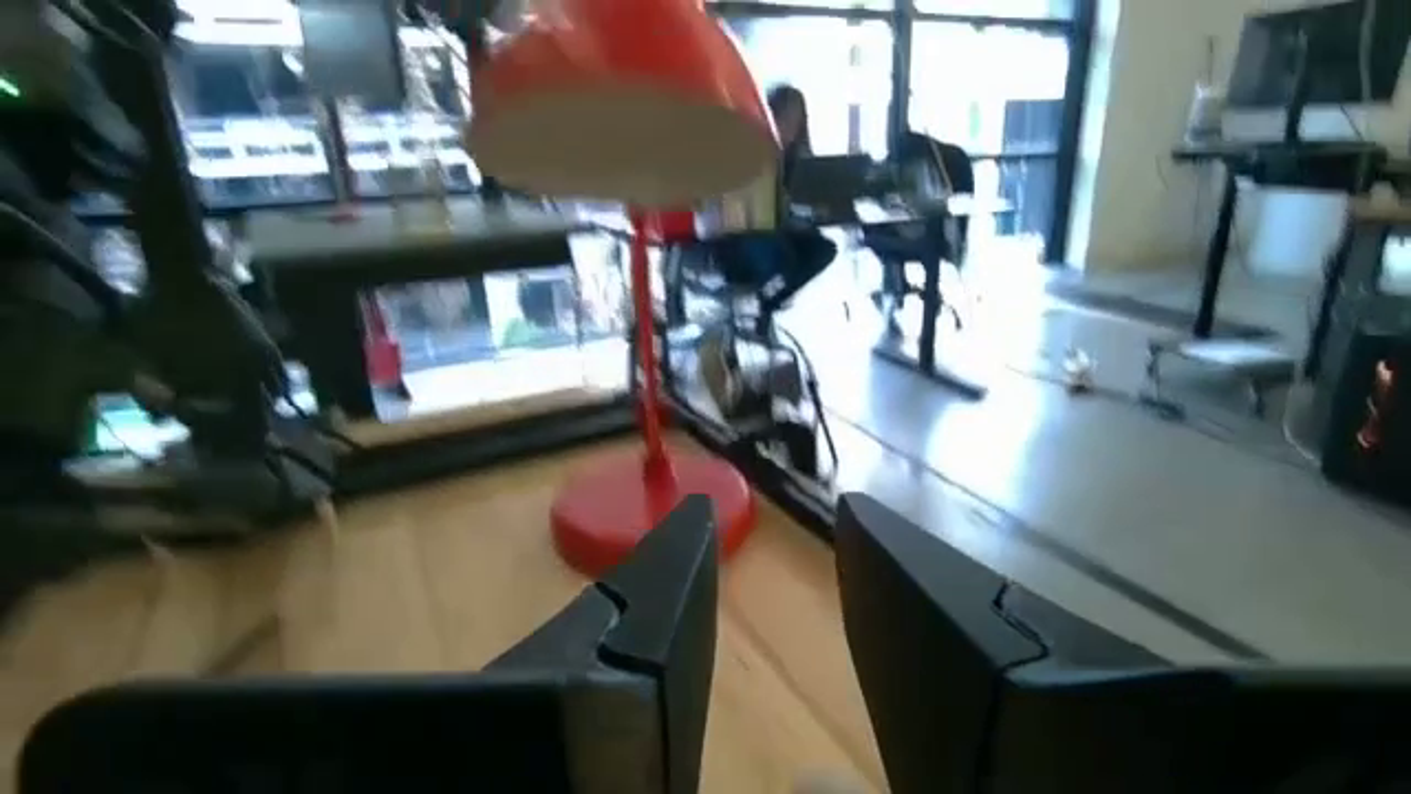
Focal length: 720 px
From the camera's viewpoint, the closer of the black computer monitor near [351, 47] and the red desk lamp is the red desk lamp.
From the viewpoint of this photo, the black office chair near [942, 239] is 328.5cm away.
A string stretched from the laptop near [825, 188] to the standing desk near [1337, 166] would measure 187.2cm.
